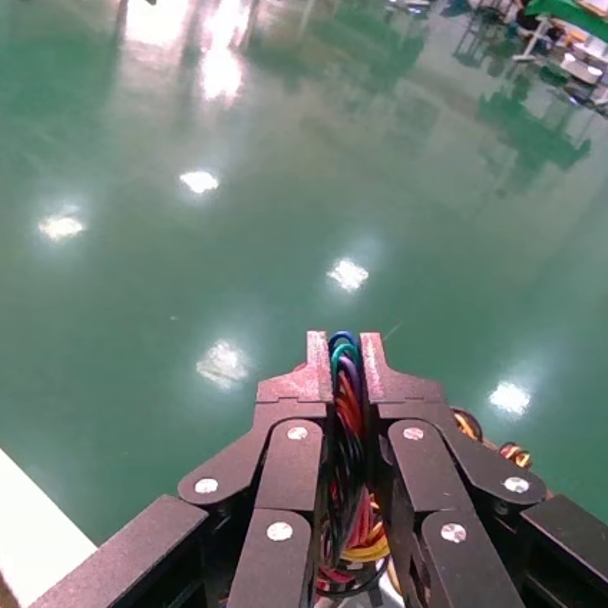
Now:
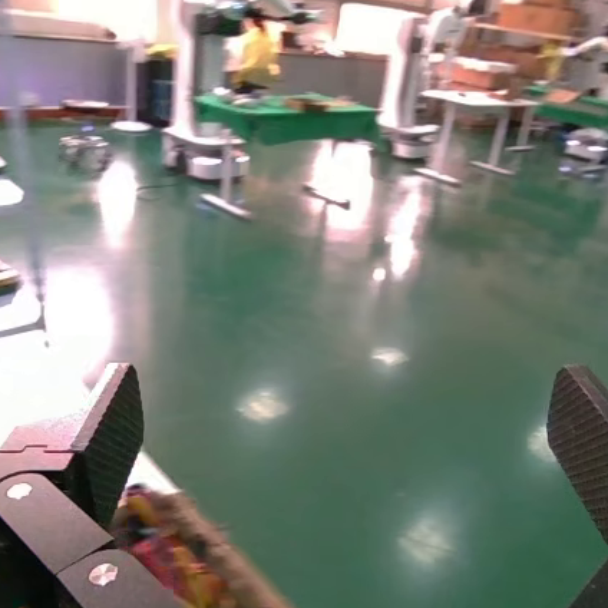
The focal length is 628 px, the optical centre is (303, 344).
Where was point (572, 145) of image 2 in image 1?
out of view
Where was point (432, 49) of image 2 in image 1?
out of view
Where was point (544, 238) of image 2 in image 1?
[361, 71]
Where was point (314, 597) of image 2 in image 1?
[76, 417]
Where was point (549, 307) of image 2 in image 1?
[353, 143]
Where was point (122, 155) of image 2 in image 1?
out of view
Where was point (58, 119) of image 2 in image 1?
out of view
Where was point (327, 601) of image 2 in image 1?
[90, 421]
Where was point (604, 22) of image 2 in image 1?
out of view
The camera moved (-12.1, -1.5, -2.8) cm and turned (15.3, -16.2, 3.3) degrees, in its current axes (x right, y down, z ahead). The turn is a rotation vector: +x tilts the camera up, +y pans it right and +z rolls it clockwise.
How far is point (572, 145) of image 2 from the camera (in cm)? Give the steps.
Match in image 1: out of view, so can't triangulate
Depth by eye ≈ 587.4 cm
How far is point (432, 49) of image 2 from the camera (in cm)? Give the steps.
Match in image 1: out of view, so can't triangulate
Depth by eye ≈ 504.0 cm
